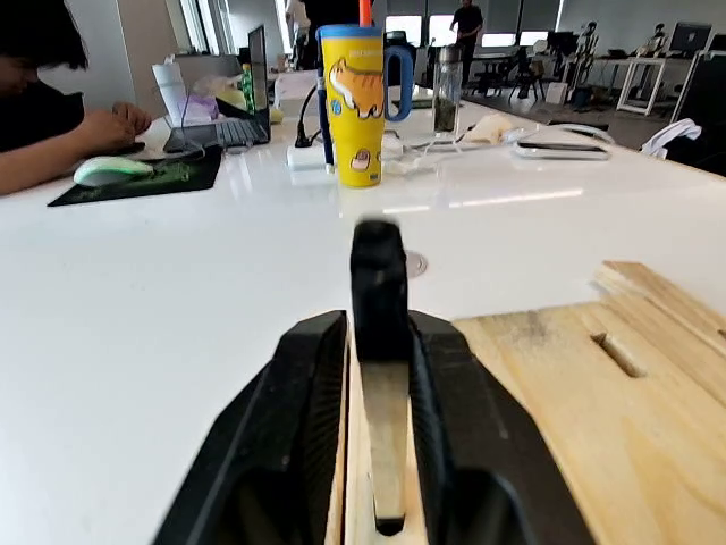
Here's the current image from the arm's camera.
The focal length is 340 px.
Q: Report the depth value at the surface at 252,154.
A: About 75.0 cm.
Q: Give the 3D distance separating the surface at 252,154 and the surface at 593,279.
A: They're about 70.0 cm apart.
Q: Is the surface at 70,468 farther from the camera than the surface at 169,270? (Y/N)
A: N
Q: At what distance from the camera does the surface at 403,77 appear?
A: About 51.5 cm from the camera.
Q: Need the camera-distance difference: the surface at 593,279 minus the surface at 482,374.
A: It's 23.7 cm farther away.
